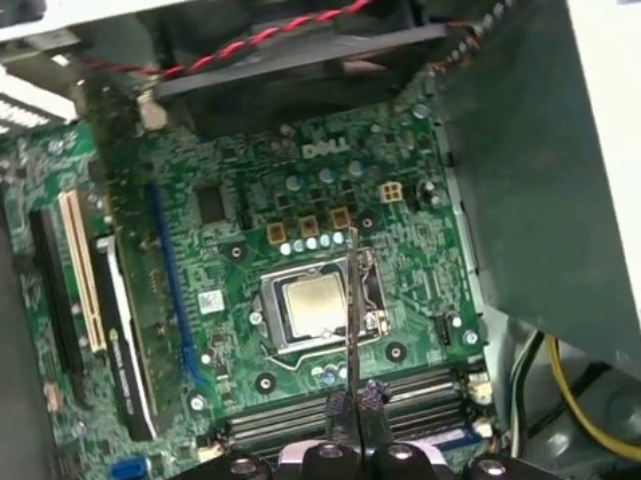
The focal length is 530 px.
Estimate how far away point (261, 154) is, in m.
0.299
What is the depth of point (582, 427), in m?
0.264
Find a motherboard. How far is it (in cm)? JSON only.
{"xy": [182, 257], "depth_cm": 29.5}
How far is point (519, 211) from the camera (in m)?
0.234
